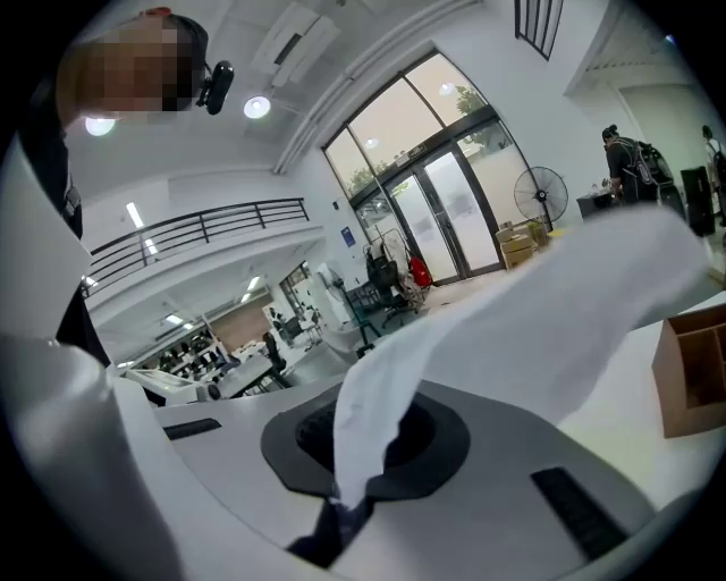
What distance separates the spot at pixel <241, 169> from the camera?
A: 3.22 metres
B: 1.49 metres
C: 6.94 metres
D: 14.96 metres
A
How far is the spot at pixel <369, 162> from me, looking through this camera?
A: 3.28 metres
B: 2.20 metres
A
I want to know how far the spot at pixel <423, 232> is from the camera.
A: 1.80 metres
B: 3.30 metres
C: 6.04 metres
B
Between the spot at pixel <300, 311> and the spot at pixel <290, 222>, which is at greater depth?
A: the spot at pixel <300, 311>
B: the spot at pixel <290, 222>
A
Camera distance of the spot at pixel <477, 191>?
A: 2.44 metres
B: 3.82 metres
A
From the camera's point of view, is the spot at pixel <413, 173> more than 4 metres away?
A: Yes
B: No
B
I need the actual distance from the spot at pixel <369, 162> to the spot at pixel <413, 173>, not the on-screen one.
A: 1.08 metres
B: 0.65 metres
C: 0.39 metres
A
